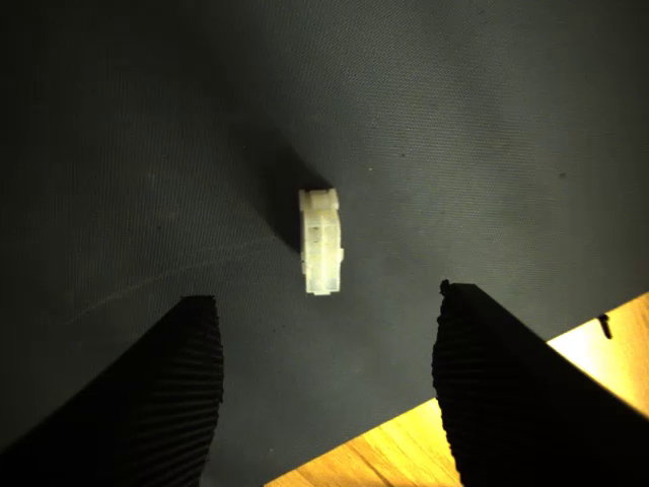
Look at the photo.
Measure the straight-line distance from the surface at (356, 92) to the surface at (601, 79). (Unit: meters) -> 0.075 m
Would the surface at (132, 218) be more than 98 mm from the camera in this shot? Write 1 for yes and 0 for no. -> 1
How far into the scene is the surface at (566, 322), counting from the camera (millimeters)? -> 231 mm
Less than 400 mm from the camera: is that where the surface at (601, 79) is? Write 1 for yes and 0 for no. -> 1
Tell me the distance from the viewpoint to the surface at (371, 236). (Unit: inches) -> 8.1 in
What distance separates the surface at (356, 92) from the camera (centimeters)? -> 18.5 cm
